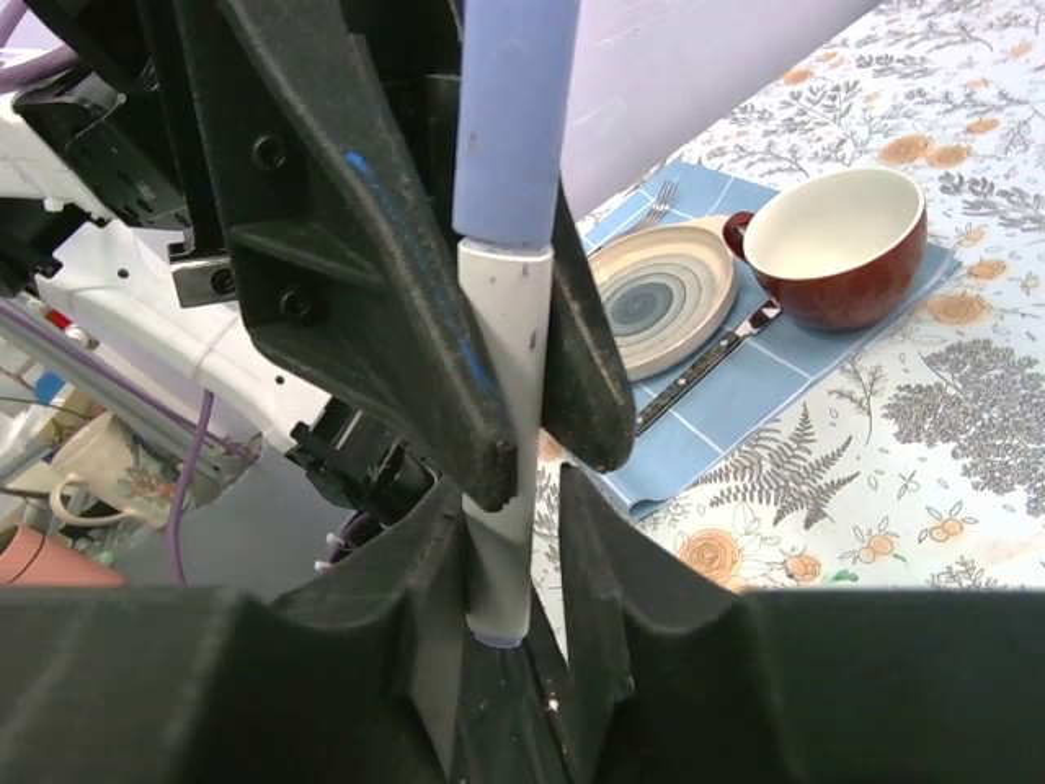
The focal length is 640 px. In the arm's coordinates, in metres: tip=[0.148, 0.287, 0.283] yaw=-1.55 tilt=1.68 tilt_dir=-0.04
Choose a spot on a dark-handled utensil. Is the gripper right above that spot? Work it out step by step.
Dark-handled utensil: pixel (706, 363)
Spot straight below the gripper: (517, 481)
Gap right in the picture ≈ 0.022 m
Gap up in the picture ≈ 0.294 m
Picture right, in the arm's axes = (cos(yaw), sin(yaw)) = (cos(-1.55), sin(-1.55)) = (0.021, -1.000)
Picture up, in the arm's axes = (-sin(yaw), cos(yaw)) = (1.000, 0.021)
Move = gap right · picture right + gap up · picture up = 0.022 · (0.021, -1.000) + 0.294 · (1.000, 0.021) = (0.294, -0.016) m
Target = tip + move = (0.148, 0.287) + (0.294, -0.016) = (0.442, 0.271) m
Length of the move = √(0.294² + (-0.016)²) = 0.294 m
Lined up (within 0.02 m)? 0.294 ≥ 0.02, so no
